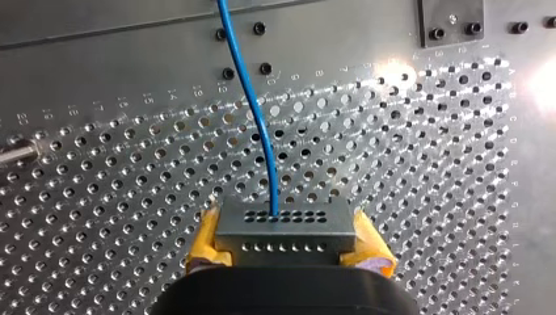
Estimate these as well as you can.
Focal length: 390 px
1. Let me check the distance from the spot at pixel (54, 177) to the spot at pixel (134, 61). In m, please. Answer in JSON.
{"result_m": 0.117}
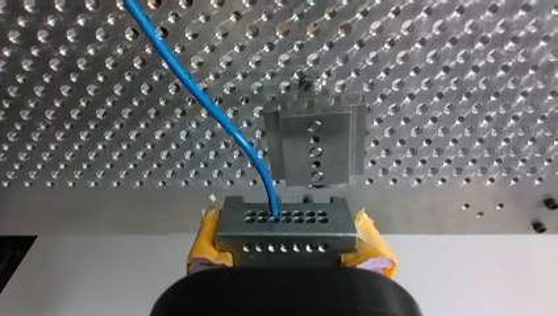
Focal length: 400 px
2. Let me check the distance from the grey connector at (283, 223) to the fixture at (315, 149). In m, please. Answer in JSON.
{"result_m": 0.059}
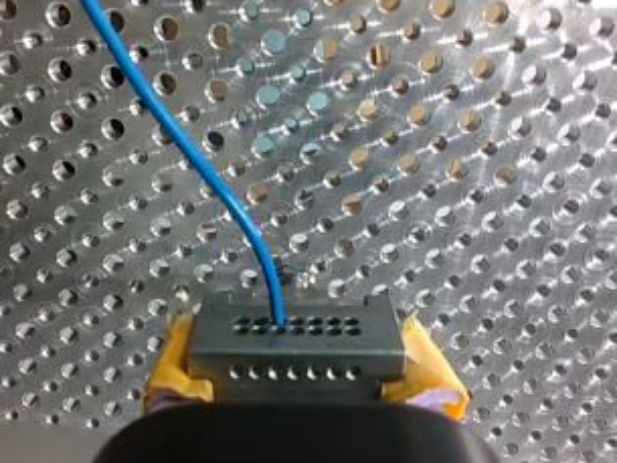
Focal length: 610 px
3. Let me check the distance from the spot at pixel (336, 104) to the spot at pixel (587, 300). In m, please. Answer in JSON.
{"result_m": 0.145}
